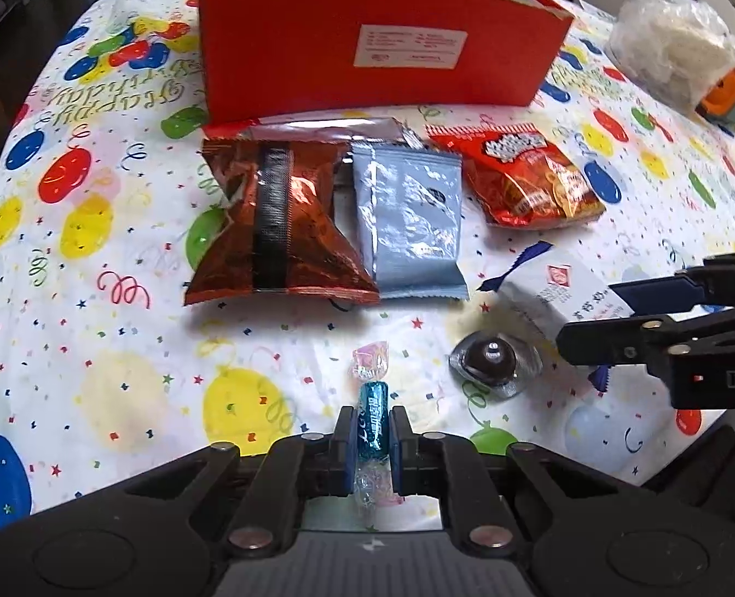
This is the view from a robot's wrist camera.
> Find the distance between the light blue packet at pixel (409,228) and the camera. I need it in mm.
204 millimeters
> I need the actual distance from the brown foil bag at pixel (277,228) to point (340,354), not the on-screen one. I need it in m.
0.066 meters
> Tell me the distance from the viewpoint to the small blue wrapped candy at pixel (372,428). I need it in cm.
13.8 centimeters
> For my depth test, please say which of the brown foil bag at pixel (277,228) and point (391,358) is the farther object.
Point (391,358)
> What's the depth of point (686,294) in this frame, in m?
0.157 meters
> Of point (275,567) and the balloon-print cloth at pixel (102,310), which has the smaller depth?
Point (275,567)
